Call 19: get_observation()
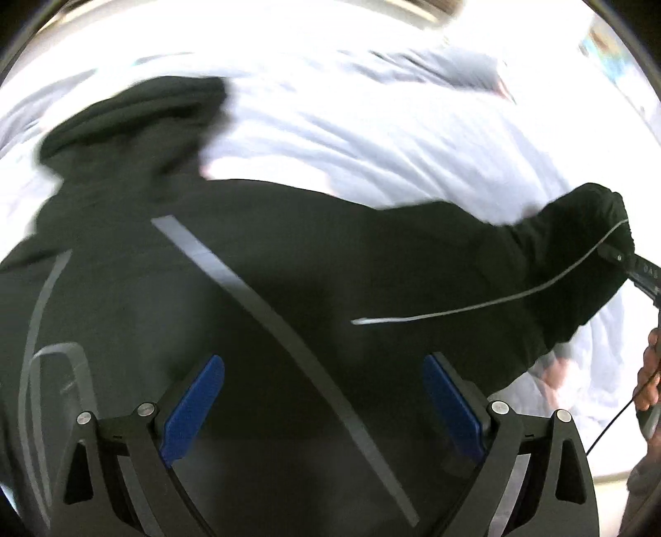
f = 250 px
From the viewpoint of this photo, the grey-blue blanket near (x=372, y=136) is 31.4 centimetres away.
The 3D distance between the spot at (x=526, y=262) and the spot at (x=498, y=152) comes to 19.5 centimetres.
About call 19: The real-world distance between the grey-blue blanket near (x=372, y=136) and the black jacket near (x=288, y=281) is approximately 25.3 centimetres.
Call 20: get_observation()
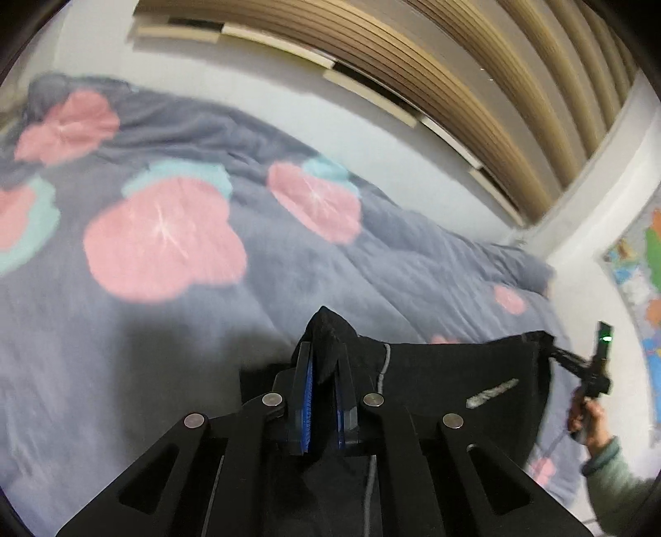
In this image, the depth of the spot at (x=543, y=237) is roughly 70.6 centimetres.
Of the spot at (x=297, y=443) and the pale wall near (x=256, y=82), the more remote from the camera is the pale wall near (x=256, y=82).
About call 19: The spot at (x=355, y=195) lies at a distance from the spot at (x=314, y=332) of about 16.7 centimetres.
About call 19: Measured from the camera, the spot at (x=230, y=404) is 15.1 centimetres away.
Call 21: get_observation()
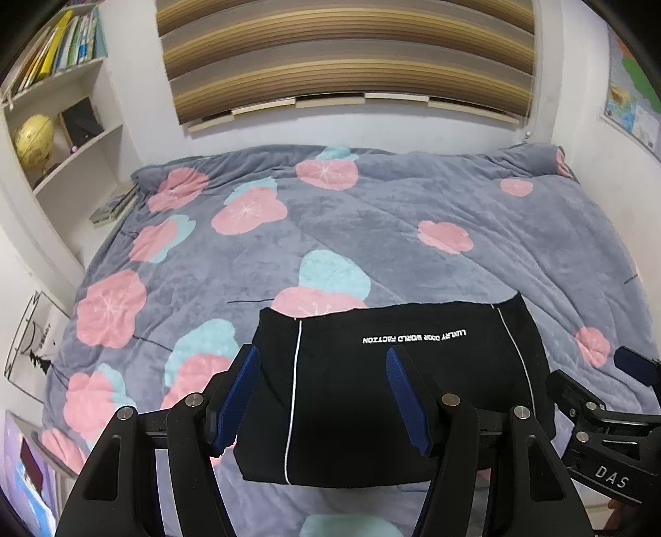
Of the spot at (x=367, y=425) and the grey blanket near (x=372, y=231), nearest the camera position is the spot at (x=367, y=425).
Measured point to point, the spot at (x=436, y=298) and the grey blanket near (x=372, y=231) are 23.6 centimetres apart.
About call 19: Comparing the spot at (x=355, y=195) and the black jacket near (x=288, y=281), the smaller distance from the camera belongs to the black jacket near (x=288, y=281).
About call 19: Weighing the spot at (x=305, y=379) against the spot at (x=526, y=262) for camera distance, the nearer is the spot at (x=305, y=379).
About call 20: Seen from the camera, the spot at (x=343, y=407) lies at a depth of 7.2 centimetres.
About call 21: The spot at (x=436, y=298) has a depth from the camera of 50.3 centimetres.
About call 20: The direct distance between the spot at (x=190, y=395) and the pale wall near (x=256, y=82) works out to 55.5 centimetres.
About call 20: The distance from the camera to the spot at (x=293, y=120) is 48.0 centimetres.
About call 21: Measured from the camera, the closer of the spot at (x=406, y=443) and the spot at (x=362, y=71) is the spot at (x=406, y=443).
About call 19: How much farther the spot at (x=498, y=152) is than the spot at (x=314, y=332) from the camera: 11.7 centimetres.
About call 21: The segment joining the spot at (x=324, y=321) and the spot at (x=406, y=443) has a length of 23.1 centimetres.
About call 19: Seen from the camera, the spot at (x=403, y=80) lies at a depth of 38.6 centimetres.
